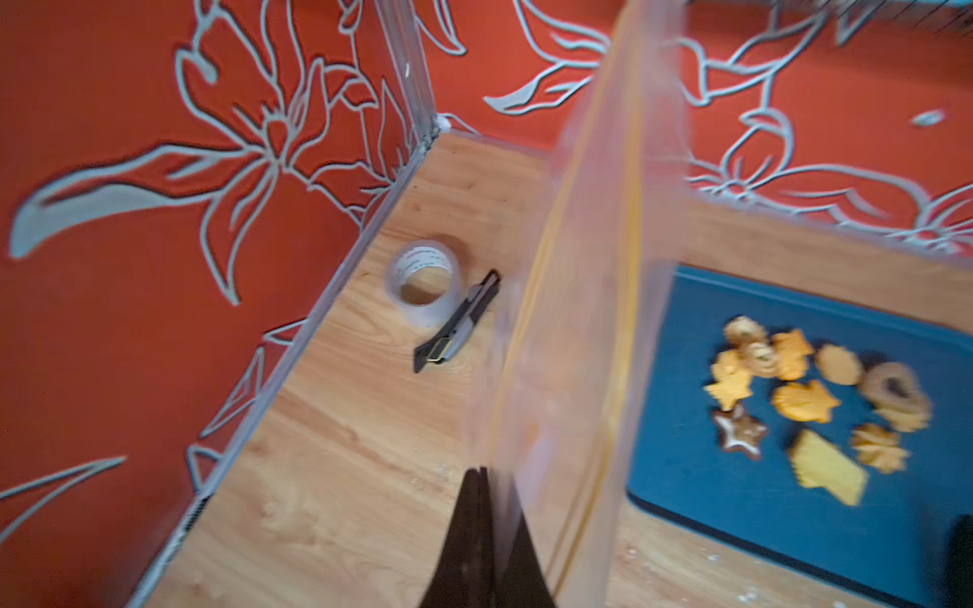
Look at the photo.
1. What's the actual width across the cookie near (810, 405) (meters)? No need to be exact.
0.04 m
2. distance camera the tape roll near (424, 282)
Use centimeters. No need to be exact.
45 cm
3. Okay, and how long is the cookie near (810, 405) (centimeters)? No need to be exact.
7 cm
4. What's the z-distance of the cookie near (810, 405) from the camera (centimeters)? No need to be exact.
34 cm
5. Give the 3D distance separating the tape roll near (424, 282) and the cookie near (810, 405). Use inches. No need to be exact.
17 in
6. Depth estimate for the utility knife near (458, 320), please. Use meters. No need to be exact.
0.41 m
